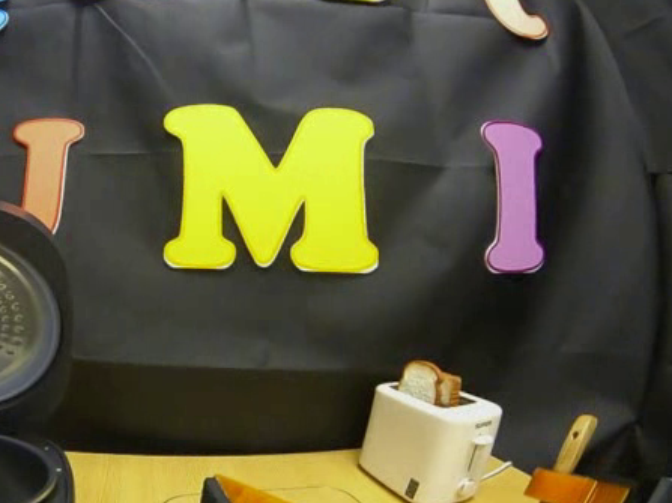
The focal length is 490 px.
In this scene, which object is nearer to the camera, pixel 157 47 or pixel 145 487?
pixel 145 487

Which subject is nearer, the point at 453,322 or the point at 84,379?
the point at 84,379

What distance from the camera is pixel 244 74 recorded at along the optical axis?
2.312ft

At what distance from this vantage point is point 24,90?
63.3 cm

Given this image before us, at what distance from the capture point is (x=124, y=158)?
25.77 inches

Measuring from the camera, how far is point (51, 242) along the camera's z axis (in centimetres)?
29.7

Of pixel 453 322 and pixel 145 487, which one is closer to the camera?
pixel 145 487

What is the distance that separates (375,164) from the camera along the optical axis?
28.72 inches

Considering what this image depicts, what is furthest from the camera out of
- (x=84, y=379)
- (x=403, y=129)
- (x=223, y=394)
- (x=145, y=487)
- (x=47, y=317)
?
(x=403, y=129)

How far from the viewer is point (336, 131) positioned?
723 millimetres

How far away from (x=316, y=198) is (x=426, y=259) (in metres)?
0.20

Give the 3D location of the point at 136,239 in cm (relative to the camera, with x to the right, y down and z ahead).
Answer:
(-28.6, -2.1, 64.3)

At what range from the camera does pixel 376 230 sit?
2.376 ft

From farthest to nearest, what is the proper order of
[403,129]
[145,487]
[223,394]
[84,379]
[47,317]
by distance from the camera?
[403,129], [223,394], [84,379], [145,487], [47,317]

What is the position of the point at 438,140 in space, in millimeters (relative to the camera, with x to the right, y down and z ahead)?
(183, -196, 756)

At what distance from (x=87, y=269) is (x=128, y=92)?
1.090 ft

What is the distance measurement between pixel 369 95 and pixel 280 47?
164 millimetres

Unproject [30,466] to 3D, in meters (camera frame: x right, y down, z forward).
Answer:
(-0.226, 0.201, 0.287)

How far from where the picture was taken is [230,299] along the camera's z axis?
26.48 inches

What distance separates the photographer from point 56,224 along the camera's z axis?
0.61 m

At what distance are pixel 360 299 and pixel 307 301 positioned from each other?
8.1 centimetres

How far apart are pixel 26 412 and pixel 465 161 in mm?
727

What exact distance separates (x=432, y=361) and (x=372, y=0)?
68.5cm
